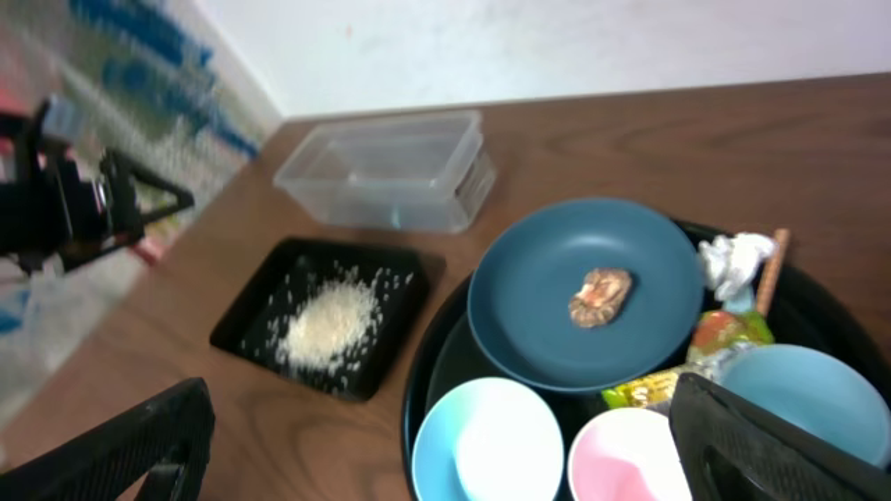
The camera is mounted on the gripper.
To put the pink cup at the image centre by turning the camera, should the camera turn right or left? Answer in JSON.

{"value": "right"}

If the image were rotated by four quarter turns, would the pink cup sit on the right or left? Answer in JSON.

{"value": "right"}

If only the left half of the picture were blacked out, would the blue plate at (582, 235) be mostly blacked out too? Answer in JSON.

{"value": "no"}

